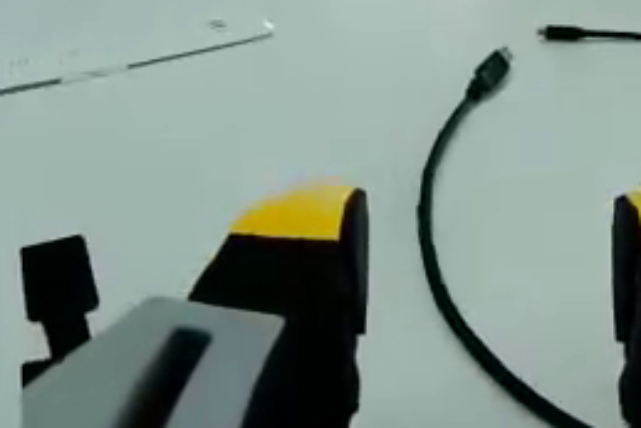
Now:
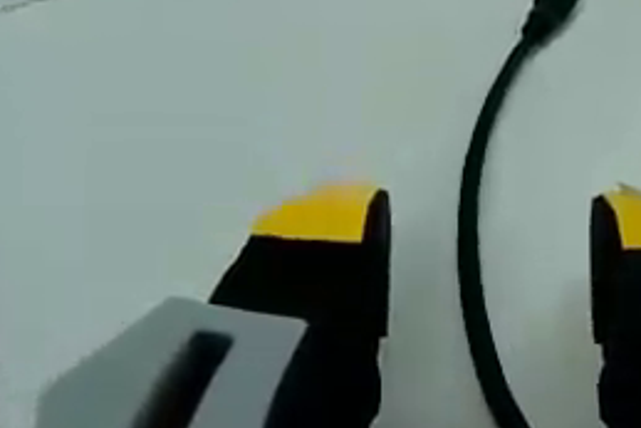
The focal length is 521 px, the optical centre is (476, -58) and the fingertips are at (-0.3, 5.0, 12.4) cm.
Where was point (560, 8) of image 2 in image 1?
[495, 78]
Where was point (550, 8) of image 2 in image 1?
[488, 77]
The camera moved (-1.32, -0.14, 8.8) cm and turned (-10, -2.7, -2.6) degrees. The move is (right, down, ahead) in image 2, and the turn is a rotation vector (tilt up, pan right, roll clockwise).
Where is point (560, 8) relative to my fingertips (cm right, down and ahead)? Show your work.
Match in image 1: (495, 78)
Lens distortion: small
Without the rotation = (495, 78) rotated by (10, 2.7, 2.6) degrees = (515, -14)
Shift in x = 515 − 560 = -45 px
Pixels from centre = 515 − 476 = 39 px
Depth = (focal length × move right − pixels from centre × move ahead) ÷ shift = (521 × (-1.32) − 39 × 8.8) ÷ (-45) = (-687.72 − 343.2) ÷ (-45) = -1030.92 ÷ (-45) = 22.9 cm
Right of the camera = (x − centre x) × depth ÷ focal length = (560 − 476) × 22.9 ÷ 521 = 3.7 cm
Down from the camera = (y − centre y) × depth ÷ focal length = (8 − (-58)) × 22.9 ÷ 521 = 2.9 cm
Offset = (right, down, depth) − fingertips = (3.7, 2.9, 22.9) − (-0.3, 5.0, 12.4) = (4.0, -2.1, 10.5) cm
Between the fingers? no
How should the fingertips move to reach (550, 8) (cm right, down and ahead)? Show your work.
Match in image 1: (488, 77)
Lens distortion: small
Without the rotation = (488, 77) rotated by (10, 2.7, 2.6) degrees = (508, -16)
Shift in x = 508 − 550 = -42 px
Pixels from centre = 508 − 476 = 32 px
Depth = (focal length × move right − pixels from centre × move ahead) ÷ shift = (521 × (-1.32) − 32 × 8.8) ÷ (-42) = (-687.72 − 281.6) ÷ (-42) = -969.32 ÷ (-42) = 23.1 cm
Right of the camera = (x − centre x) × depth ÷ focal length = (550 − 476) × 23.1 ÷ 521 = 3.3 cm
Down from the camera = (y − centre y) × depth ÷ focal length = (8 − (-58)) × 23.1 ÷ 521 = 2.9 cm
Offset = (right, down, depth) − fingertips = (3.3, 2.9, 23.1) − (-0.3, 5.0, 12.4) = (3.6, -2.1, 10.7) cm
Between the fingers? no
